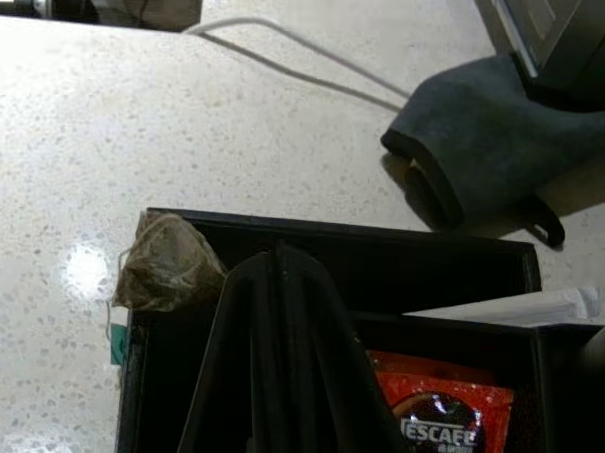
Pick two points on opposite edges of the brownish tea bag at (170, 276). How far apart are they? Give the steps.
Real span: about 3.4 cm
Edges: (164, 312), (182, 218)
Span in pixels = sqrt((182 - 164)^2 + (312 - 218)^2) = 96 px
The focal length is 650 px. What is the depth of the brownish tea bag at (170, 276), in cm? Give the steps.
Distance from the camera = focal length * real span / span in pixels = 650 * 3.4 / 96 = 23.0 cm
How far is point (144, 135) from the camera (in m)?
0.416
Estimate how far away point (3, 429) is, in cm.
29.9
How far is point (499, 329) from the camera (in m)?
0.249
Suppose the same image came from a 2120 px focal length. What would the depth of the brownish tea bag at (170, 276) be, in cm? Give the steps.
Distance from the camera = focal length * real span / span in pixels = 2120 * 3.4 / 96 = 75.1 cm
